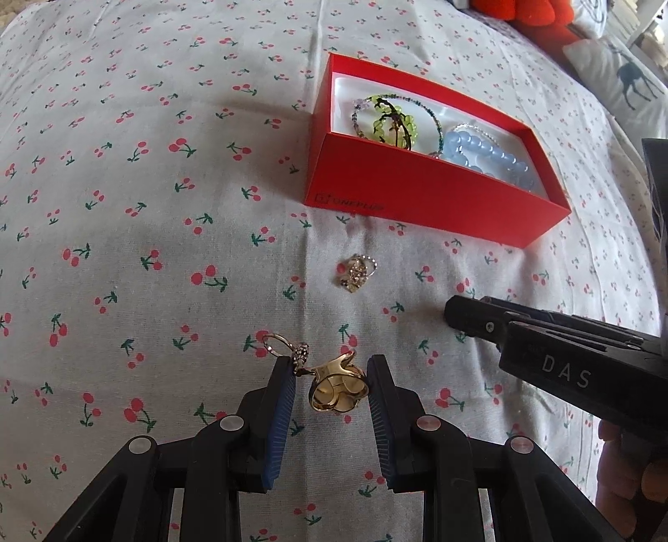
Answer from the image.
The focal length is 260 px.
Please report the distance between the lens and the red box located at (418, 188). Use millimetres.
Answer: About 160 mm from the camera.
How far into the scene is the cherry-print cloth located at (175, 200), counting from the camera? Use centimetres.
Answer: Estimated at 14.9 cm.
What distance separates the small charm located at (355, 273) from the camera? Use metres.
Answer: 0.167 m or so.
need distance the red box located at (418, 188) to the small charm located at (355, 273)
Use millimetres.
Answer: My estimate is 59 mm.
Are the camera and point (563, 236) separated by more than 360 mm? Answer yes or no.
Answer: No
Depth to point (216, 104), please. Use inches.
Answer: 7.1 in or so.
